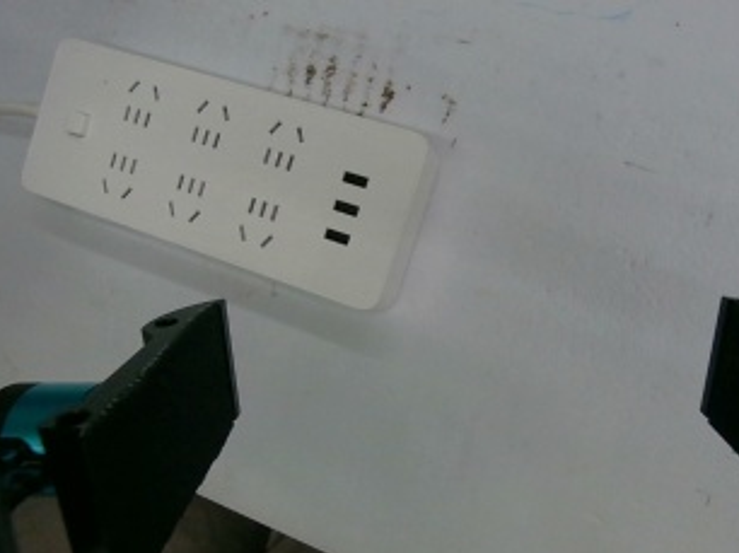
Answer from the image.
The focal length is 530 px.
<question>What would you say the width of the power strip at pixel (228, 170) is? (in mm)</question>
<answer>The power strip at pixel (228, 170): about 86mm.</answer>
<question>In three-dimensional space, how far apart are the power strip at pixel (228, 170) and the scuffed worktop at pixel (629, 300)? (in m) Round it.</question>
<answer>Around 0.20m.</answer>
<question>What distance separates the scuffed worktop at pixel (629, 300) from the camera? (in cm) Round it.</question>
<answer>Close to 25cm.</answer>
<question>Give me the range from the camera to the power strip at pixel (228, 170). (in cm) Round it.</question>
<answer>Looks like 26cm.</answer>
